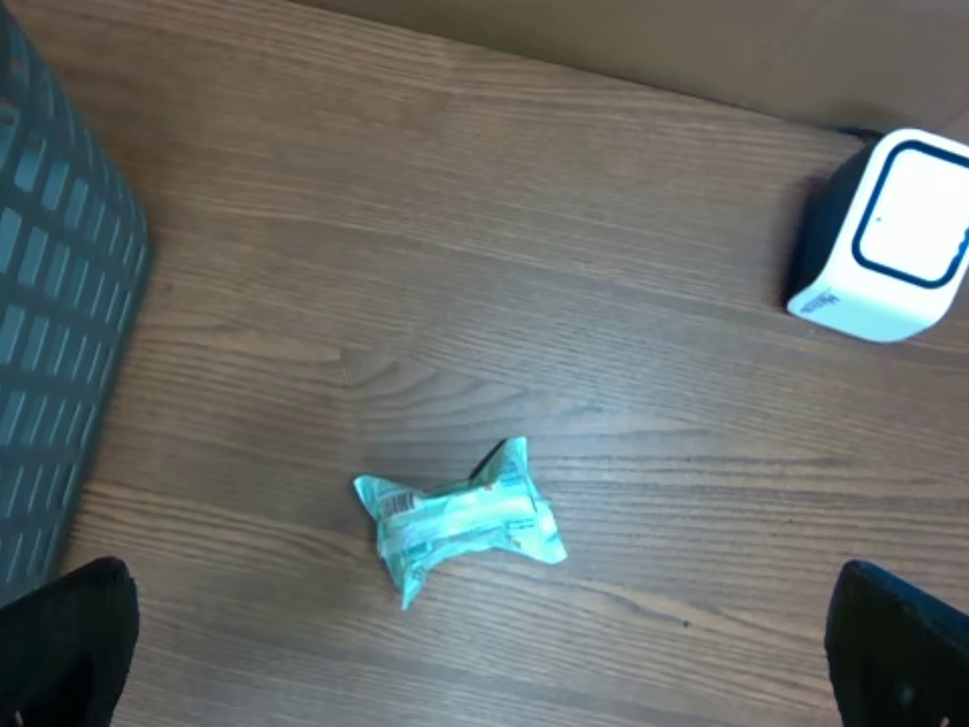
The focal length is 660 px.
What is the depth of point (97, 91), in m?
0.476
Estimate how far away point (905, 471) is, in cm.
47.8
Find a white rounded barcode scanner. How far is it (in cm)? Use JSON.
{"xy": [903, 211], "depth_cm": 42.3}
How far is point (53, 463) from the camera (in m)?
0.369
